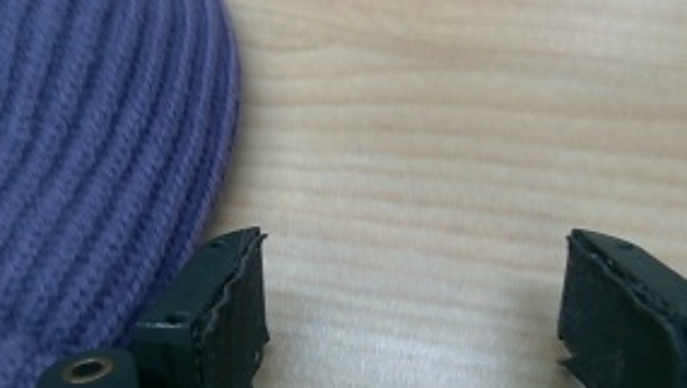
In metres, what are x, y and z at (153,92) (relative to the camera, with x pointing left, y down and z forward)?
(0.045, -0.024, 0.129)

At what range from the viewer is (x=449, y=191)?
0.405 feet

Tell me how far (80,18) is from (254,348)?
97 millimetres

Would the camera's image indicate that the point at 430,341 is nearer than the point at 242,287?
No

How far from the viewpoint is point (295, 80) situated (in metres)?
0.142

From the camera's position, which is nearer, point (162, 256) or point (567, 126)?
point (162, 256)

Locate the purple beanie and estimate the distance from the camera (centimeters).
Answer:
[13, 172], 12.2 centimeters

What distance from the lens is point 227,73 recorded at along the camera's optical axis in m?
0.137

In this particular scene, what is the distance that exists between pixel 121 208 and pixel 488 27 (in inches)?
4.20

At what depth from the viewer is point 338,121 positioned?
13.5cm

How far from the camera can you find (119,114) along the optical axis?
12.6cm

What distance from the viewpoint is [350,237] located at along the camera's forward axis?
0.390 feet

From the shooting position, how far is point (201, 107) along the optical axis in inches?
5.07

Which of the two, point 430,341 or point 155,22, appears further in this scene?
point 155,22

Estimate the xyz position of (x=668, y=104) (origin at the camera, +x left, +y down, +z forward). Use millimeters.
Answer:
(-84, -23, 133)

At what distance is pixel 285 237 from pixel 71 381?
6.3 centimetres

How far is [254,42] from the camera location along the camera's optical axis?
150 mm

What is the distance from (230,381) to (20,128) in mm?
90
